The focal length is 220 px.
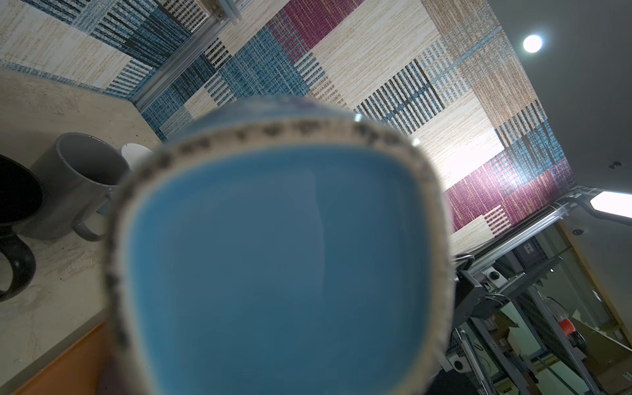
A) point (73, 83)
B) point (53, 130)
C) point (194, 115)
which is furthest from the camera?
point (194, 115)

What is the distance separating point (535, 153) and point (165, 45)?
43.55 inches

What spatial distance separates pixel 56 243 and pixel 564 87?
115.5cm

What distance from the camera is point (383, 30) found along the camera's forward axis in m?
0.616

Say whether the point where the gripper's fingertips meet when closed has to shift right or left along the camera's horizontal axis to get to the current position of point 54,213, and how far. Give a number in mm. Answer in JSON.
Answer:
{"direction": "left", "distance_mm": 298}

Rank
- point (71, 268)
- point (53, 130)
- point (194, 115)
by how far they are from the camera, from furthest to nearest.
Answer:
1. point (194, 115)
2. point (53, 130)
3. point (71, 268)

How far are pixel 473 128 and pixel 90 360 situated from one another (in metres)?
0.921

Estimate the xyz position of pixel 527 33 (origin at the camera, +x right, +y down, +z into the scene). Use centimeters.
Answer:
(60.8, -39.7, 59.6)

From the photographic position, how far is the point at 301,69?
648 millimetres

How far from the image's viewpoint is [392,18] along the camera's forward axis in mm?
610

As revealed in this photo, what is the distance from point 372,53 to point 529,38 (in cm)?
42.0

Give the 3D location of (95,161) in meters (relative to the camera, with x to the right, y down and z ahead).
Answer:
(-0.295, -0.038, 0.314)

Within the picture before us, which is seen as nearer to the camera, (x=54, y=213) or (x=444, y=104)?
(x=54, y=213)

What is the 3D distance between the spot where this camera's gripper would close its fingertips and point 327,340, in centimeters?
2.9

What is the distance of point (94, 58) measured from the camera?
496 mm

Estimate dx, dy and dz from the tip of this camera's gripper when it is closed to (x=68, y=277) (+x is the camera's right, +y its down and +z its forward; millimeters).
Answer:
(-299, 54, 188)

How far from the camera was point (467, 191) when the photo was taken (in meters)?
0.692

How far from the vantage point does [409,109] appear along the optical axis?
650 mm

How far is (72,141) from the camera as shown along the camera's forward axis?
0.276m

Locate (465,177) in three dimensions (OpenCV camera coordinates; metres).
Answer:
(0.503, -0.038, 0.683)

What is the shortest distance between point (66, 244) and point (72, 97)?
1.093ft

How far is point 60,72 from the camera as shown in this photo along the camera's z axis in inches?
18.44

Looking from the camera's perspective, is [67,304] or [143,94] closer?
[67,304]

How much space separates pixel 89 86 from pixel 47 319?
0.530 meters

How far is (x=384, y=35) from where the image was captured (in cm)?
61.9

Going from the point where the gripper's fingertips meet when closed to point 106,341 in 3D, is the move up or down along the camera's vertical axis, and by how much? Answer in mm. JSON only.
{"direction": "down", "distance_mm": 126}

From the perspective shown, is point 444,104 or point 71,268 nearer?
point 71,268
